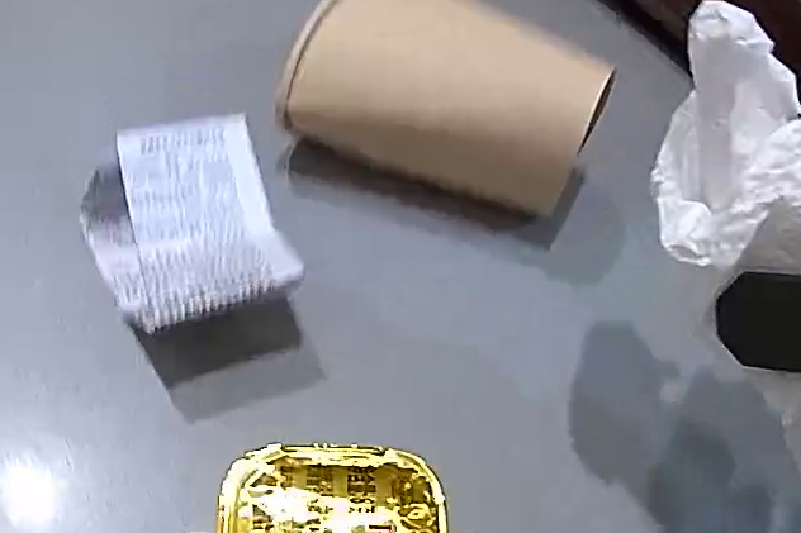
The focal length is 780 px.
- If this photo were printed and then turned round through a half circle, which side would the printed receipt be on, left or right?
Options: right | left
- right
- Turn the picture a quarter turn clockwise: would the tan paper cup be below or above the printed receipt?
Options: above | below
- below
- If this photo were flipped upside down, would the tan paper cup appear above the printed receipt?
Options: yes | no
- no
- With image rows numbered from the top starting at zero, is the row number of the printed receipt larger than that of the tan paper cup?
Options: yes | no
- yes
